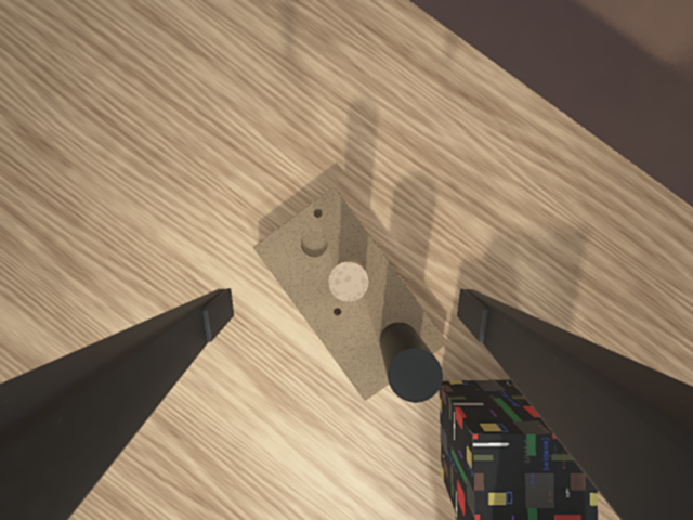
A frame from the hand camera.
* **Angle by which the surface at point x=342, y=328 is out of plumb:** 90 degrees
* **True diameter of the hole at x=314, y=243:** 22 mm
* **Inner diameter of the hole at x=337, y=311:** 7 mm
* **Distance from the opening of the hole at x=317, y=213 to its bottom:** 4 mm
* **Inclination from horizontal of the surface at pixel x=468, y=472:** 90 degrees
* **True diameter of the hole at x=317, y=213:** 7 mm
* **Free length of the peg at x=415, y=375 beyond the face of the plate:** 60 mm
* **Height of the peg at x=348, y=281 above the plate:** 64 mm
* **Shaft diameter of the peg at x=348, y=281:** 23 mm
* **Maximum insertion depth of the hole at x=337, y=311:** 5 mm
